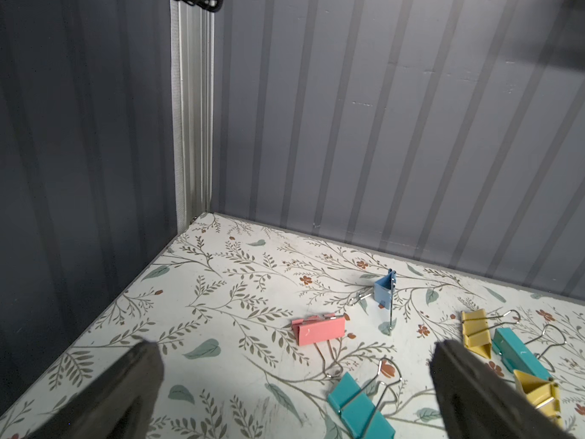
### Given the gripper's current pointing direction, how far ahead of the fingertips is the blue binder clip @ x=368, y=426?
0.058 m

### Given the gripper's current pointing direction, how far ahead of the fingertips is the yellow binder clip @ x=476, y=328?
0.157 m

### Give the horizontal offset in the image from the fingertips to the yellow binder clip @ x=476, y=328.
right 0.204 m

### Which direction and how far sideways to align the fingertips with the blue binder clip @ x=368, y=426?
right 0.058 m

